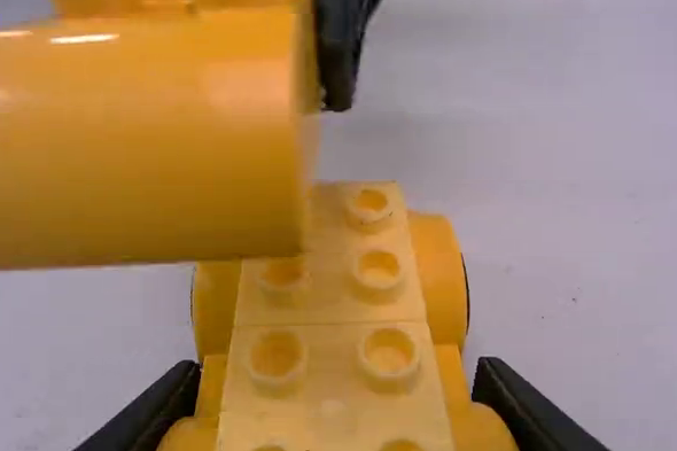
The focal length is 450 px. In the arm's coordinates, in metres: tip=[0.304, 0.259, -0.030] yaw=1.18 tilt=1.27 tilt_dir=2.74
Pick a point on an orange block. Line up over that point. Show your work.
Orange block: at (141, 142)
Going straight down, the gripper lands at: (346, 386)
Error right in the image ≈ -0.018 m
Error up in the image ≈ -0.012 m, after correcting for the viewing angle (in raw pixels, the point is above the landing spot)
Image right, in the arm's axes = (cos(yaw), sin(yaw)) = (cos(1.18), sin(1.18)) = (0.381, 0.925)
Image up, in the arm's axes = (-sin(yaw), cos(yaw)) = (-0.925, 0.381)
Move = error right × image right + error up × image up = -0.018 × (0.381, 0.925) + (-0.012) × (-0.925, 0.381) = (0.004, -0.021) m
Goal = tip + move = (0.304, 0.259) + (0.004, -0.021) = (0.308, 0.238) m
Distance to move = √(0.004² + (-0.021)²) = 0.021 m
Lined up before moving (within 0.02 m)? 0.021 ≥ 0.02, so no
